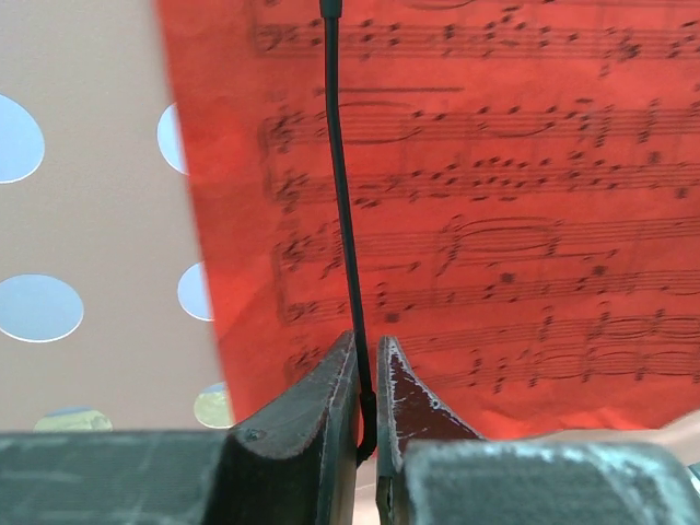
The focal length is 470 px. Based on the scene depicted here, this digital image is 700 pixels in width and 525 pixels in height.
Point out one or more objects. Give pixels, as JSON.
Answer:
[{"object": "thin black wire", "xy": [340, 197]}, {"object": "red sheet-music page", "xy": [581, 219]}]

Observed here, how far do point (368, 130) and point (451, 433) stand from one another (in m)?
0.09

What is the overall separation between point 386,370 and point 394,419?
0.089 ft

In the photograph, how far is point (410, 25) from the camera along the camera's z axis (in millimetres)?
134

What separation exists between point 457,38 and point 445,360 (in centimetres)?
11.5

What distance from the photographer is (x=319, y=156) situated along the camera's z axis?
0.14 m

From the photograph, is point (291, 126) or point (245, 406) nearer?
point (291, 126)

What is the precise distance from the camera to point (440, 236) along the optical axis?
157 millimetres

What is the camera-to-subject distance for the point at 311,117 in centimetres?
13.4

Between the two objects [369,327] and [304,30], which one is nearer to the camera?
[304,30]

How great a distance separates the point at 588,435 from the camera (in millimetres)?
211

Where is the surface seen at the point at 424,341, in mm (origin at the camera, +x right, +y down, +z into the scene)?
(29, 30, 179)

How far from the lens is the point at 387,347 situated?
0.13m

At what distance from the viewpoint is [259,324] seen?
0.16 m

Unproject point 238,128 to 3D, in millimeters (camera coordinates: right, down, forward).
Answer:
(-32, -40, 143)

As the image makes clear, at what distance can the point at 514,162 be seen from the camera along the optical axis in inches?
5.42
